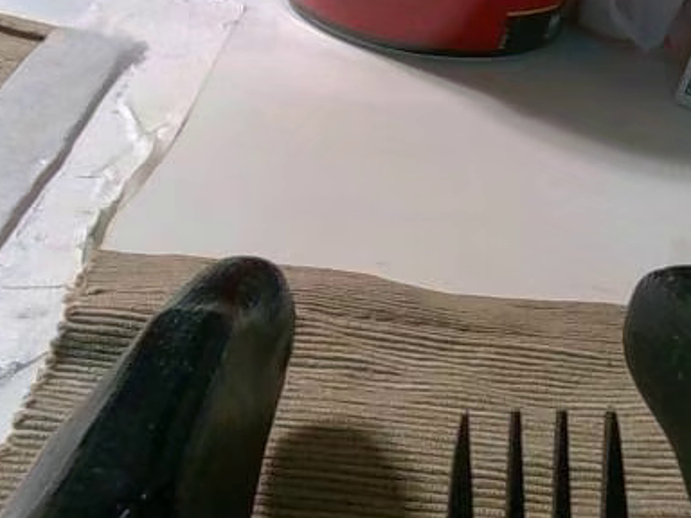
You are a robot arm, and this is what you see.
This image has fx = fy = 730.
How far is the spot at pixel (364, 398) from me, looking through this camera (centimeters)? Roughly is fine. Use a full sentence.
Judging by eye, the spot at pixel (364, 398) is 12 cm from the camera.

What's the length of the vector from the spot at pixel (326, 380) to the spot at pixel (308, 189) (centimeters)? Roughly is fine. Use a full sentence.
The 3D distance between the spot at pixel (326, 380) and the spot at pixel (308, 189) comes to 6 cm.

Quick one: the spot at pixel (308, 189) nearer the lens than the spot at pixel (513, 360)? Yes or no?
No.

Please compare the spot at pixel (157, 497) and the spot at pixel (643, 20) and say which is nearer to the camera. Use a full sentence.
Of the spot at pixel (643, 20) and the spot at pixel (157, 497), the one nearer the lens is the spot at pixel (157, 497).

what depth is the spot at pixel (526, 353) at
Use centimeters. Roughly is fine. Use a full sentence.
The distance from the camera to the spot at pixel (526, 353) is 13 cm.

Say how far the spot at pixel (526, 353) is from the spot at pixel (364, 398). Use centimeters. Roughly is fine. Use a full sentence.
In the real scene, the spot at pixel (526, 353) and the spot at pixel (364, 398) are separated by 3 cm, point to point.

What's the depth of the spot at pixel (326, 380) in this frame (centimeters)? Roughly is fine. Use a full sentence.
The camera is separated from the spot at pixel (326, 380) by 12 cm.

